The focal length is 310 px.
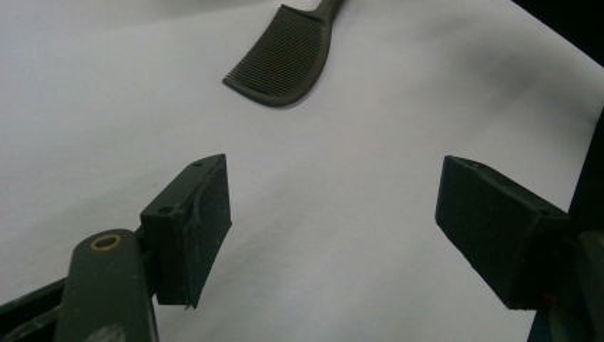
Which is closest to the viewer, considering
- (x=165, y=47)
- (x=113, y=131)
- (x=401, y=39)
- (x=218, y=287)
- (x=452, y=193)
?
(x=452, y=193)

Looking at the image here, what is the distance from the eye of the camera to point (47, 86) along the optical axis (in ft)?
0.51

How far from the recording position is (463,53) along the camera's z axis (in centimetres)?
32.9

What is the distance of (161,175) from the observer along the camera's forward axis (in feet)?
0.49

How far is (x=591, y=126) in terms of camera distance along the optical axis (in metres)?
0.34

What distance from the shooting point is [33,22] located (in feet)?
0.57

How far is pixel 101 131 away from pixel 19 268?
68mm

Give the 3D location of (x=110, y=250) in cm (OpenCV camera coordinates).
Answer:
(-3.9, 1.6, 6.2)

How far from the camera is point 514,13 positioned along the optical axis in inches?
17.36

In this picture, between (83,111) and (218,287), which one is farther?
(83,111)

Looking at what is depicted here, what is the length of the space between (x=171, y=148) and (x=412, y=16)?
302mm

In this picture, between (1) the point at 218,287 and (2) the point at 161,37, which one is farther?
(2) the point at 161,37

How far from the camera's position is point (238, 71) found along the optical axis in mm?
203

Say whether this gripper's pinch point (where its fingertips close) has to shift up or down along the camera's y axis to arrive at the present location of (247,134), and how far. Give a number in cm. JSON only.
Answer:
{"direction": "up", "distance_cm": 2.3}

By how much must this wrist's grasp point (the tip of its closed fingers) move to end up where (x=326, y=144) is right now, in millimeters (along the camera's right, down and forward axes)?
(6, -19, 85)

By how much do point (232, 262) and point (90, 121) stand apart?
3.95 inches

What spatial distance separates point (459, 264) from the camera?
182mm

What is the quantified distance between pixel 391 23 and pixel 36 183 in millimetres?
312

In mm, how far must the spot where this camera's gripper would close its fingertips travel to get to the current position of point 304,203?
60

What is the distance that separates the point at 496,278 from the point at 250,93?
0.532ft

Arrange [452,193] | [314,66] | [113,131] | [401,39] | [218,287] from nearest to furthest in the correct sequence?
[452,193]
[218,287]
[113,131]
[314,66]
[401,39]

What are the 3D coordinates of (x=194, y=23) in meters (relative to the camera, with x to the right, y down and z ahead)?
(-0.076, -0.104, 0.217)

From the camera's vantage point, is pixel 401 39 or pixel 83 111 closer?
pixel 83 111

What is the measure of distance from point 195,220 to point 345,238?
0.11 m

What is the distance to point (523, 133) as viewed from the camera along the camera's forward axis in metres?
0.28

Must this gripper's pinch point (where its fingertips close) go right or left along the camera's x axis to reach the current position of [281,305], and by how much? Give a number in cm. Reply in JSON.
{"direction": "left", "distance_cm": 1.9}

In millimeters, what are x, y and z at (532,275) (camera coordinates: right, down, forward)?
(53, 24, 71)
